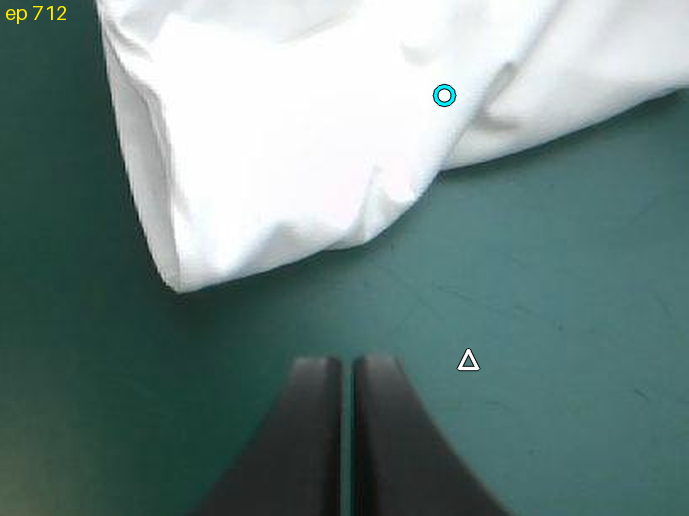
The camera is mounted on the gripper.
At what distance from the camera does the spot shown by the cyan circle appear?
about 34.3 cm
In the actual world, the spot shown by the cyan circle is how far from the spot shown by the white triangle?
about 11.2 cm
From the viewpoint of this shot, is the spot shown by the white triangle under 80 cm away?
yes
